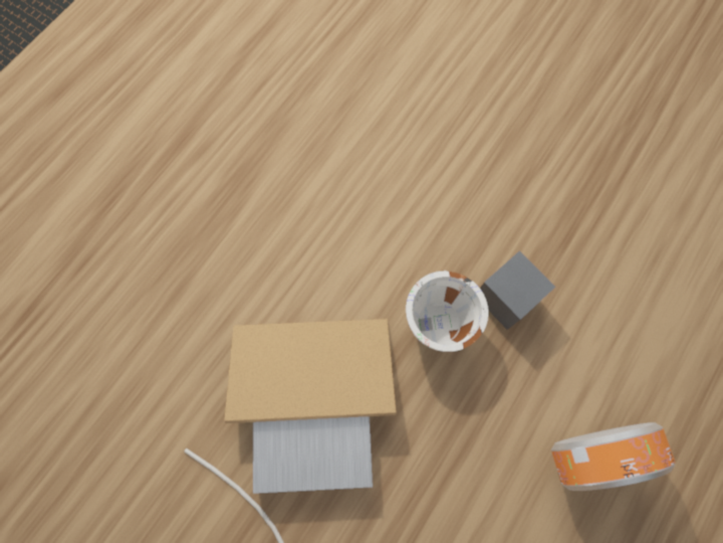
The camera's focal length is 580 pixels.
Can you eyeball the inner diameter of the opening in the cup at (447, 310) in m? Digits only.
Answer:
0.058
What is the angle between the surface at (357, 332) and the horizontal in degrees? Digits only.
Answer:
19
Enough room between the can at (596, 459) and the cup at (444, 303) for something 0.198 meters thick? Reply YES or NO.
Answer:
NO.
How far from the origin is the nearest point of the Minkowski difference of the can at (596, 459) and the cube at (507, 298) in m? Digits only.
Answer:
0.102
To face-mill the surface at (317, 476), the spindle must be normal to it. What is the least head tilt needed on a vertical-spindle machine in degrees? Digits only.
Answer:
0
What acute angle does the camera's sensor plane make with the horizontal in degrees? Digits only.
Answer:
18
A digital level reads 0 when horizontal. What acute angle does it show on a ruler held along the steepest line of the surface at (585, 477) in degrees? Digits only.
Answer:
53
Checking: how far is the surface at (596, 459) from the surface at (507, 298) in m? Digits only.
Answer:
0.141
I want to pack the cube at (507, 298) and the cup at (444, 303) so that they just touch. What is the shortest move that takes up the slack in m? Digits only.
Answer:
0.011
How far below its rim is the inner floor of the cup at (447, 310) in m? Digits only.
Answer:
0.045
